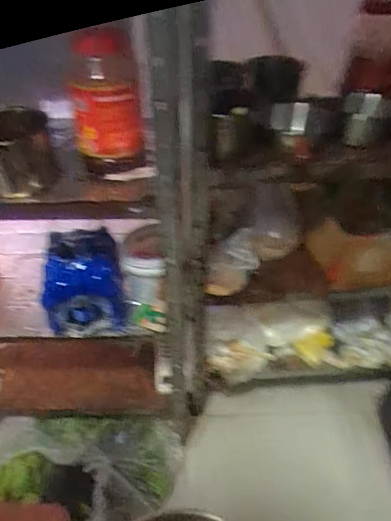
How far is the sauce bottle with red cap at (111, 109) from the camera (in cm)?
68.3
